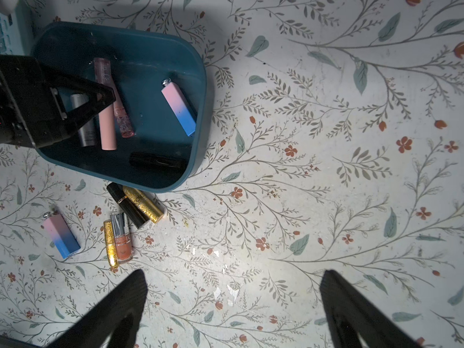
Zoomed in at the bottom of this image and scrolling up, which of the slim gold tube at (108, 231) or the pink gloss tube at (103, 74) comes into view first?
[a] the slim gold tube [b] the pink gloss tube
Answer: a
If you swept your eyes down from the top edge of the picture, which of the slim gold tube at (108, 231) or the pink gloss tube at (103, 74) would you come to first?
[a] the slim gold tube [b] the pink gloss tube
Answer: b
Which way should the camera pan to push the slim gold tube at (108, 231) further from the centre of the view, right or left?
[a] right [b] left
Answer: a
